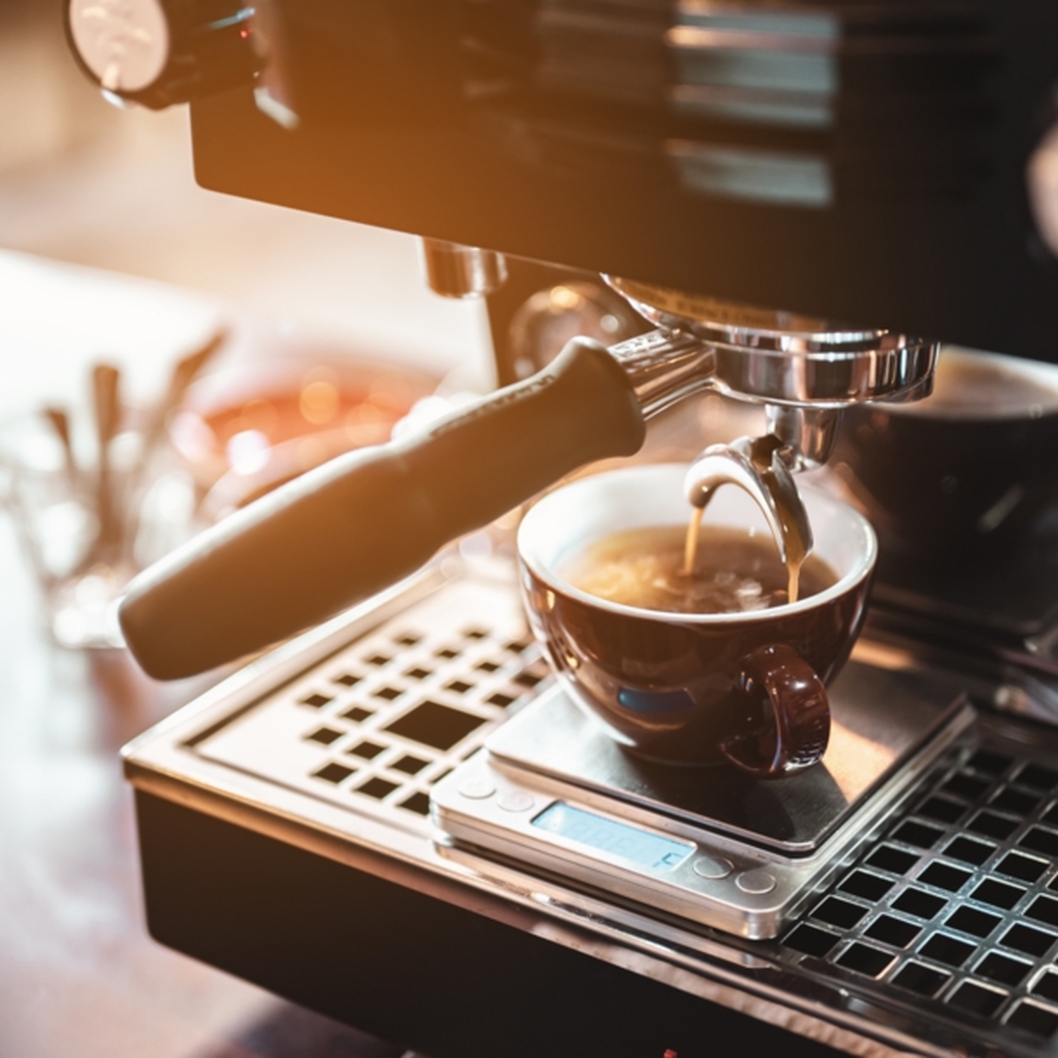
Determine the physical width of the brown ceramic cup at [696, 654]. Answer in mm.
82 mm
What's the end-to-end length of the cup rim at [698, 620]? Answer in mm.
87 mm
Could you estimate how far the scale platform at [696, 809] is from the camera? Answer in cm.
58.2 cm
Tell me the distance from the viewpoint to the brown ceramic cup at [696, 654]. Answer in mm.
565 mm
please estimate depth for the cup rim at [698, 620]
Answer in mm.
562 mm
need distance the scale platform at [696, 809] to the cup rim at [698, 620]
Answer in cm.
5.1 cm
